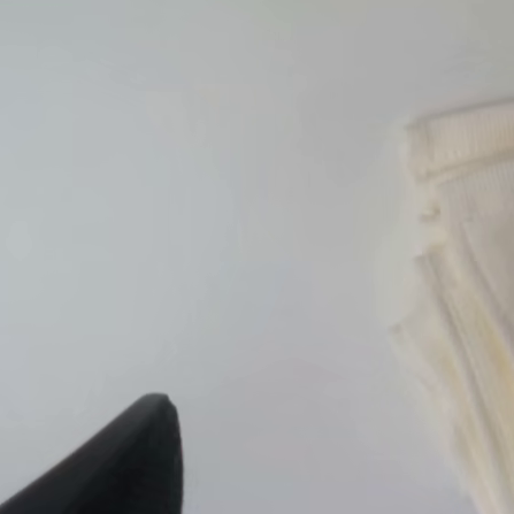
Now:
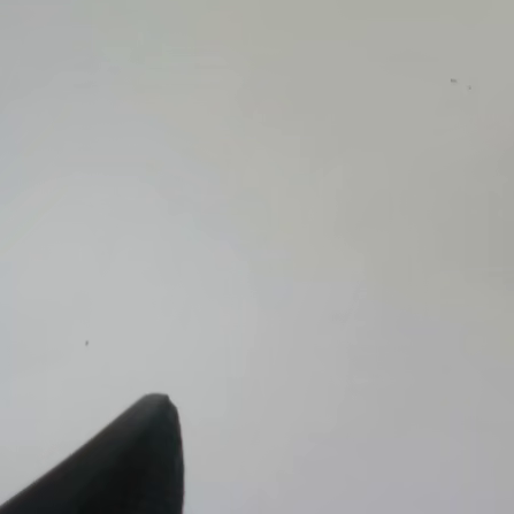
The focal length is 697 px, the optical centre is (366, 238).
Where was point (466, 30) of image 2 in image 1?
out of view
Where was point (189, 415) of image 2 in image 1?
hidden
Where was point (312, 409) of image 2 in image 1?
[261, 447]
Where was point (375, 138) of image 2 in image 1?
[348, 63]
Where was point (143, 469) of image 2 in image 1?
on the gripper
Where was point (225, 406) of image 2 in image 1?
hidden
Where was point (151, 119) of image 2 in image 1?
out of view
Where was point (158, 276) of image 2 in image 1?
[27, 268]
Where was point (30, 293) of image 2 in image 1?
out of view
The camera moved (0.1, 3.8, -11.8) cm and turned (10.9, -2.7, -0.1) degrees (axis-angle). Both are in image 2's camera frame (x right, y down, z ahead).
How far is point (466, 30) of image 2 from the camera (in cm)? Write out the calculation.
Same point in image 1: out of view, so can't triangulate
Estimated depth ≈ 35.1 cm
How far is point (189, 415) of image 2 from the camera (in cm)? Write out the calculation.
Same point in image 1: hidden, so can't triangulate
Estimated depth ≈ 36.6 cm
